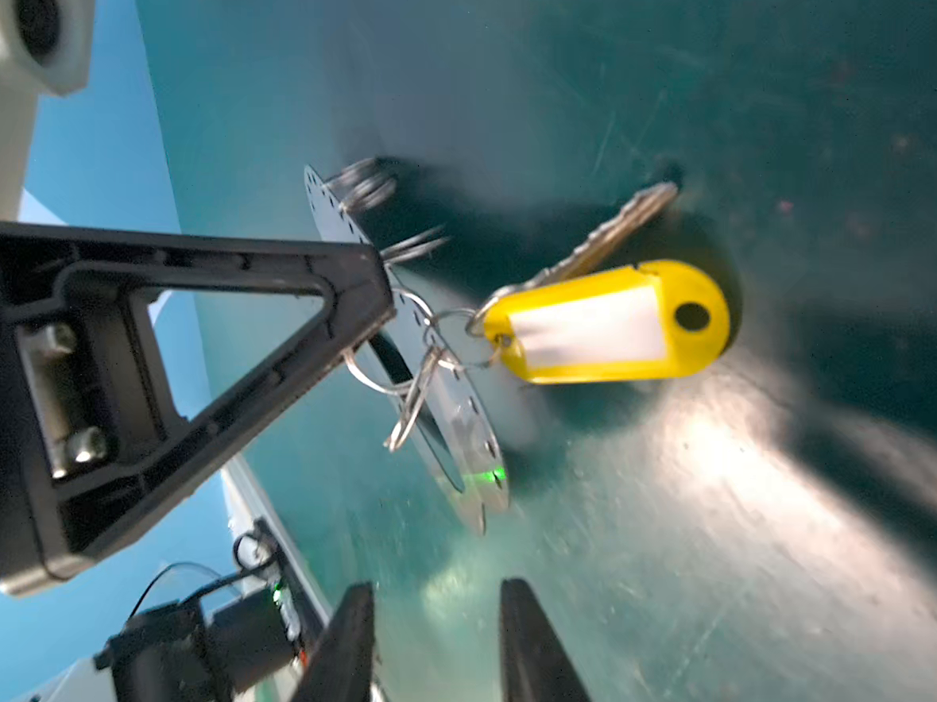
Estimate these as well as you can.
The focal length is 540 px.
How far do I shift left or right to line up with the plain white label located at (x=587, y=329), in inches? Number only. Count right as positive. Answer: +1.3
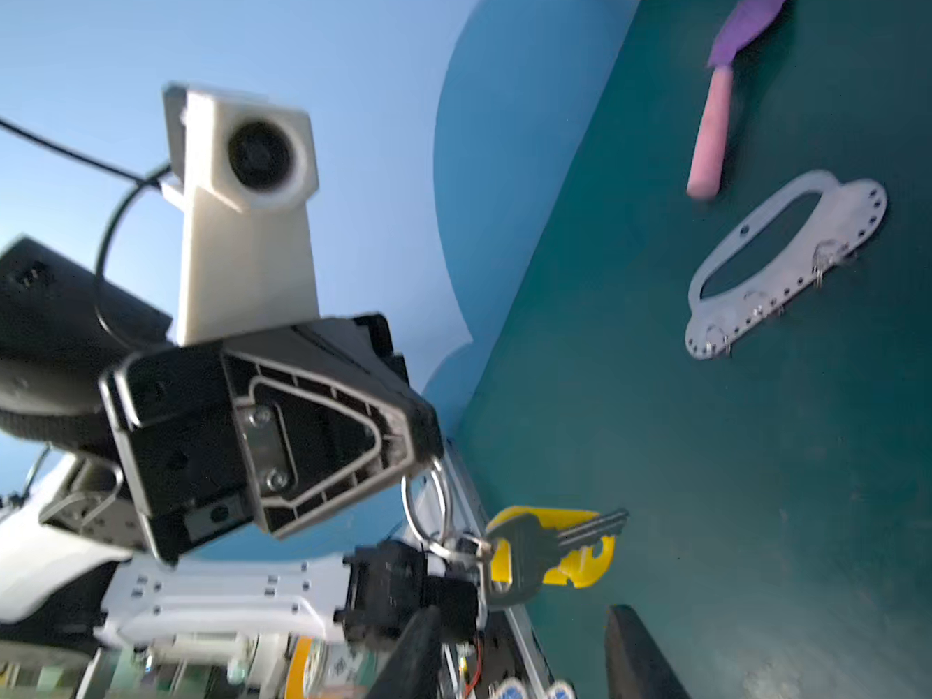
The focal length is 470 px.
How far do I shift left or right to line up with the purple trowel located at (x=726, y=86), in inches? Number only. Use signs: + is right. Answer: +7.1
